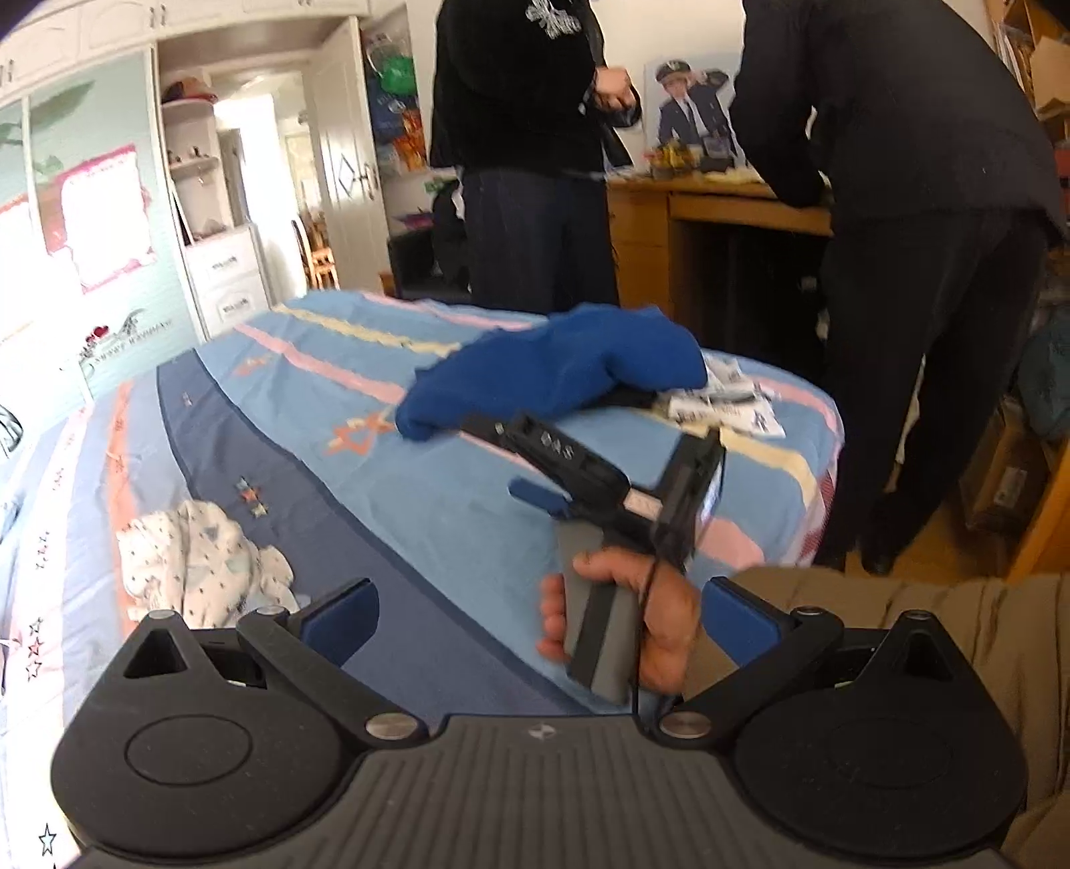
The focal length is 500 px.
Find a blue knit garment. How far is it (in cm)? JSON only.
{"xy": [554, 368], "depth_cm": 66.6}
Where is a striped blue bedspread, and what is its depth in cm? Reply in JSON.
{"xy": [334, 374], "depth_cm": 89.5}
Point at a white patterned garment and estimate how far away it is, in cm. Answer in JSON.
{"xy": [200, 561], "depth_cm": 38.2}
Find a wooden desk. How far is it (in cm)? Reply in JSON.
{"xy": [728, 214], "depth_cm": 112.3}
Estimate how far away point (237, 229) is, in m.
2.020
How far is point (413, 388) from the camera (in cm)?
66.5
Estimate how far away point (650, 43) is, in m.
1.416
